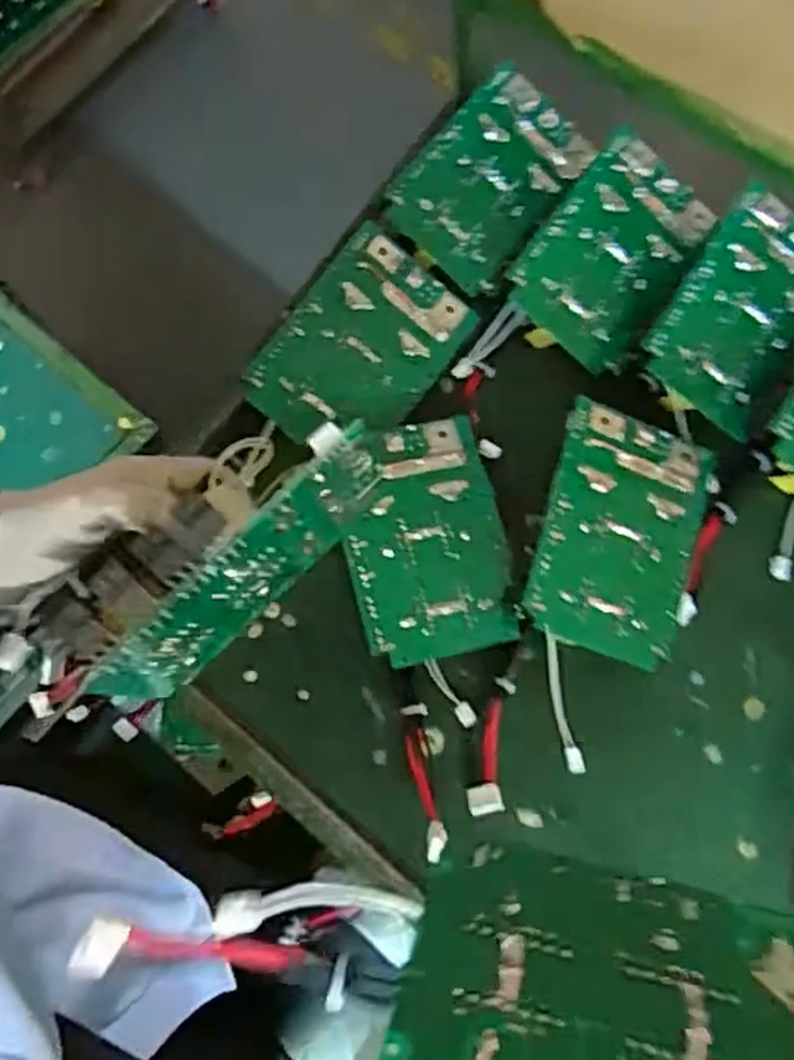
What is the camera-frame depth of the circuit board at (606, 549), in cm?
58.8
